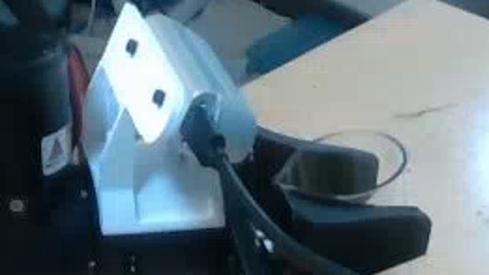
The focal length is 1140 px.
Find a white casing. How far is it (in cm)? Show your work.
Position in the image: (152, 188)
Opposite edges: (128, 235), (198, 38)
Span in the image = √((198 - 128)² + (235 - 38)²) = 209 px
Actual span ≈ 7.9 cm
Distance from the camera = focal length × actual span / span in the image = 1140 × 7.9 / 209 = 43.1 cm
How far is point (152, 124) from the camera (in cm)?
40.4
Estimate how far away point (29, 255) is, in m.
0.433
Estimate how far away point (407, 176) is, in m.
0.671
